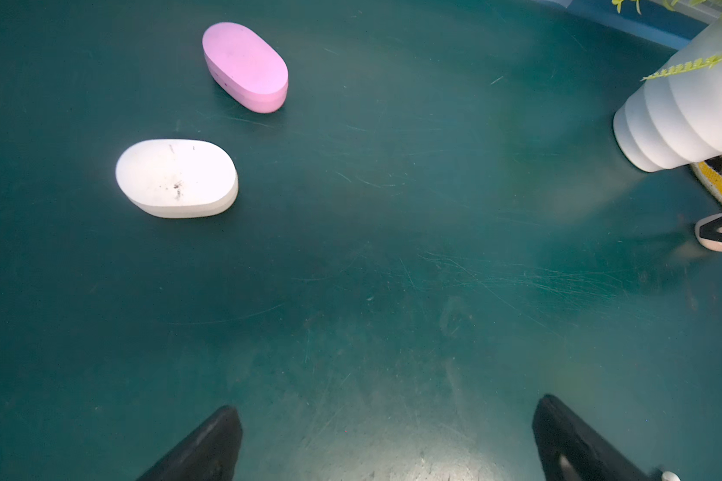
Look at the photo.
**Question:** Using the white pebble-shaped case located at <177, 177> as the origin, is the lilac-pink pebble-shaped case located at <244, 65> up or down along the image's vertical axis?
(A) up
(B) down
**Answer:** (A)

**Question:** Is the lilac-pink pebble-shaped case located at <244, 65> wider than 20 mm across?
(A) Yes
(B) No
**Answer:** (A)

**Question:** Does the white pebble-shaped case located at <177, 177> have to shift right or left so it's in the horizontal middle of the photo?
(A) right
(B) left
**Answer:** (A)

